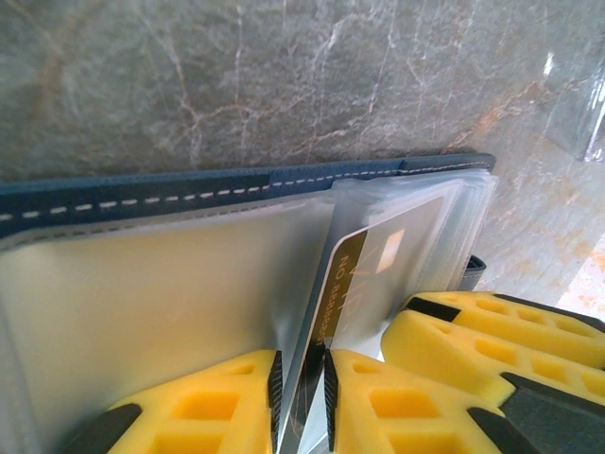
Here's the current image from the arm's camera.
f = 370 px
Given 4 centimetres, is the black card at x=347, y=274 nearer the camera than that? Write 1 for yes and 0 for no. 0
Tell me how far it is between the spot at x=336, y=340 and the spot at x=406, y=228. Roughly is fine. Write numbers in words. Four centimetres
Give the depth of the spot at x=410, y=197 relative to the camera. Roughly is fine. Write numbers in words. Nine centimetres
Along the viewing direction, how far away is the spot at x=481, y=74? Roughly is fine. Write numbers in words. Eleven centimetres
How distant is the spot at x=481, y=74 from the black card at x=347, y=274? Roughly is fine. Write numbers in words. Seven centimetres
